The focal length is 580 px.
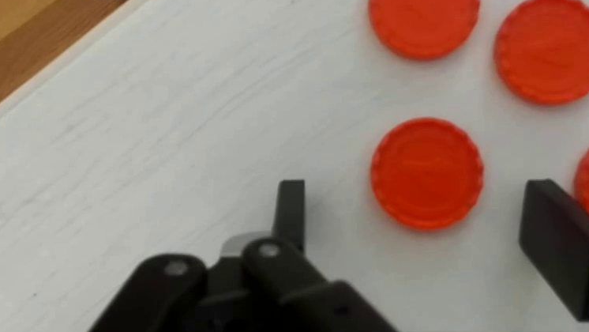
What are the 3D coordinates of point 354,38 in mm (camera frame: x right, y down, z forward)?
(17, -37, 166)

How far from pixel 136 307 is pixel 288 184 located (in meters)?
0.061

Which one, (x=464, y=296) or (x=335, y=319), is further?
(x=464, y=296)

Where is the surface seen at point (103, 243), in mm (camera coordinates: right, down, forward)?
(-55, 22, 171)

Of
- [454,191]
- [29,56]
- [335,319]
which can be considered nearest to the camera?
[335,319]

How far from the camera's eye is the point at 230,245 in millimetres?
166

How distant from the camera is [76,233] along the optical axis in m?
0.171

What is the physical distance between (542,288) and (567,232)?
0.034 meters

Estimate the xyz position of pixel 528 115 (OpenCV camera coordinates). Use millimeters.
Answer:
(68, -15, 165)

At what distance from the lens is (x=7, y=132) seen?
0.172m

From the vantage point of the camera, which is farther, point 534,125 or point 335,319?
point 534,125

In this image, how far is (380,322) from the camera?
0.303ft

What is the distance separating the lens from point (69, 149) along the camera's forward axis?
171 millimetres

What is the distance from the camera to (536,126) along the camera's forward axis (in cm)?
16.5

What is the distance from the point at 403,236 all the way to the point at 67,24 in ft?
2.510

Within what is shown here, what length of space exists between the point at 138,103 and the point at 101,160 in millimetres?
20

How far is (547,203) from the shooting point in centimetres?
14.8

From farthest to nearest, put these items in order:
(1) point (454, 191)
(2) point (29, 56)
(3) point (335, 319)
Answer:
(2) point (29, 56) → (1) point (454, 191) → (3) point (335, 319)

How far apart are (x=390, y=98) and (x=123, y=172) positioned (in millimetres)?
80

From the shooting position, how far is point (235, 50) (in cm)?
16.8

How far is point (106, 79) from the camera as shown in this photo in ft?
0.559

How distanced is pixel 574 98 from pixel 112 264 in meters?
0.140
